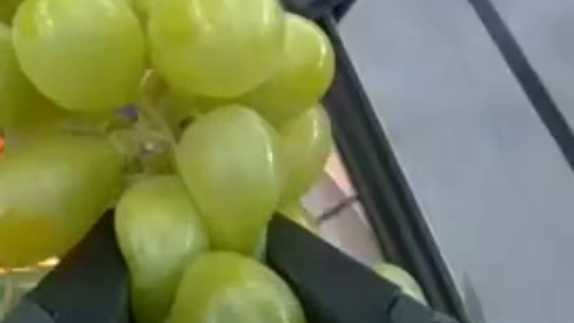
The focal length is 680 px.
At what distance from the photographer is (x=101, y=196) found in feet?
0.323

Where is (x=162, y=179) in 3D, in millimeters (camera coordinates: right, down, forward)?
(-17, 2, 93)

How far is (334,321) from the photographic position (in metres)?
0.077

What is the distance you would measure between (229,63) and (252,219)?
0.020 metres

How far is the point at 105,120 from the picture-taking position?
9.9cm

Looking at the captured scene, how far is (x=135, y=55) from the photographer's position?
0.306 ft

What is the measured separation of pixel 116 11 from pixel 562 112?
1.804 metres

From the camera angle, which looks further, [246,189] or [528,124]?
[528,124]

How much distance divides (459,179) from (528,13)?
622 millimetres

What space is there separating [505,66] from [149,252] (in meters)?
1.810

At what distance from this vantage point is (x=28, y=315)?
66 millimetres

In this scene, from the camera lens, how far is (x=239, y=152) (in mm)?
89

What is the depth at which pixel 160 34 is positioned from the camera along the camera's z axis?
9.0cm

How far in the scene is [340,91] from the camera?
0.443 m

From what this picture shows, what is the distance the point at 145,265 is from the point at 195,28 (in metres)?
0.031

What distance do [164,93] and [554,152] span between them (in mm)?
1714

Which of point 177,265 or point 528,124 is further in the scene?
point 528,124

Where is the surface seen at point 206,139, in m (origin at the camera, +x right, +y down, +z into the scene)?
(-0.011, -0.003, 0.089)

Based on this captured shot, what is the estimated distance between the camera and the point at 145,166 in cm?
10.1

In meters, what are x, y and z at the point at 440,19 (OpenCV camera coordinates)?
(0.370, -0.355, 1.803)
